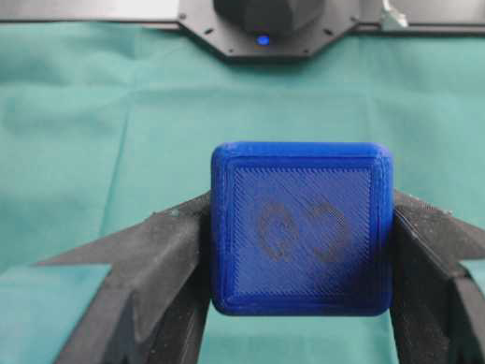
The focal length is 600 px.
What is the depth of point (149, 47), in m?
0.633
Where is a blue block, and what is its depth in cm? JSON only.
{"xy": [302, 211], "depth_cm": 13.8}
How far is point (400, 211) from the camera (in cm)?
14.2
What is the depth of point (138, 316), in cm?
10.0
